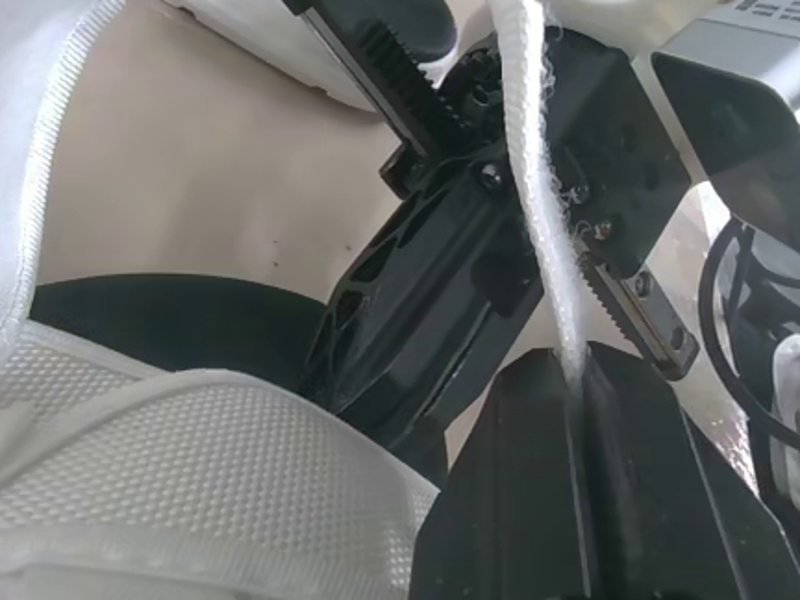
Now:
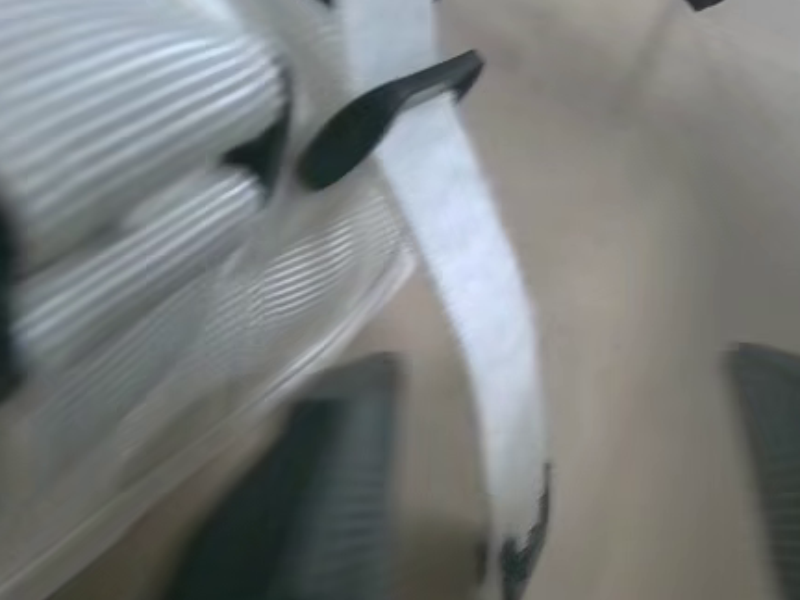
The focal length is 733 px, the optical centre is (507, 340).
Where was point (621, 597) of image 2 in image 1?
out of view
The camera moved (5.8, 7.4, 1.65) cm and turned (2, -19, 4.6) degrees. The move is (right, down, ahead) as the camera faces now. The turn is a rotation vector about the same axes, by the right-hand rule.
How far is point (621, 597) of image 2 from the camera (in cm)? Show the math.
Match in image 1: out of view, so can't triangulate
Depth ≈ 13.1 cm
